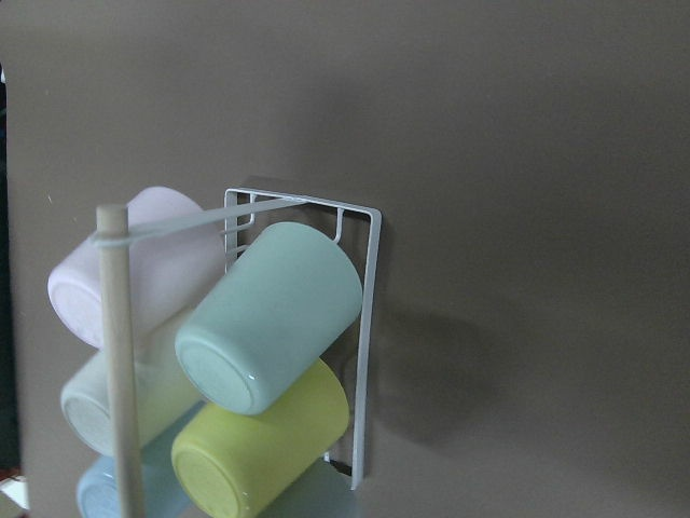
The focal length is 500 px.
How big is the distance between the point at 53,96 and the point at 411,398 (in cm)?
44.1

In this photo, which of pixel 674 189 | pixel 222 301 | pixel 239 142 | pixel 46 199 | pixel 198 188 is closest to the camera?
pixel 222 301

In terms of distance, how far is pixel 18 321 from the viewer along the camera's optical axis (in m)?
0.616

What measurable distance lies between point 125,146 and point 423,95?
0.938 feet

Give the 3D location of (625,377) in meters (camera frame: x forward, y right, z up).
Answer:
(0.298, 0.167, -0.069)

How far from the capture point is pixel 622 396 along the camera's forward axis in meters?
0.302

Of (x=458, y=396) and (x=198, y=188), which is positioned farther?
(x=198, y=188)

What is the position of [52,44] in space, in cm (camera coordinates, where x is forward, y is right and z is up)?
(47.1, -27.7, 20.5)

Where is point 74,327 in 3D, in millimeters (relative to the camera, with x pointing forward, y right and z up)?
(291, -157, -38)

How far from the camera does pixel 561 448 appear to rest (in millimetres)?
327

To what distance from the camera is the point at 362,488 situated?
415 mm

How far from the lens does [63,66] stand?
472 mm

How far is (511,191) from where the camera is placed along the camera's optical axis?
1.007 ft

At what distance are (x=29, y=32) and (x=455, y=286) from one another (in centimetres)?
47.0

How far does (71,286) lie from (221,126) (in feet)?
0.607

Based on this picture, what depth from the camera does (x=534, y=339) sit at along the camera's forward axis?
12.59 inches

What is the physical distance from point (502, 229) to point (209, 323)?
18.7 centimetres

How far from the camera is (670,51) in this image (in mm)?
255

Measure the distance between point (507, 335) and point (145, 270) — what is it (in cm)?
22.7

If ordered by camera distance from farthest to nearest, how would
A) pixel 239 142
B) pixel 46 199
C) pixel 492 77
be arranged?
pixel 46 199 > pixel 239 142 > pixel 492 77

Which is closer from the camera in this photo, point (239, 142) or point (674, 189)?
point (674, 189)

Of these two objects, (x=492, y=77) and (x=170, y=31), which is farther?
(x=170, y=31)

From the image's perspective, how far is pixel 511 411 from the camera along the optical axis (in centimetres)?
33.8
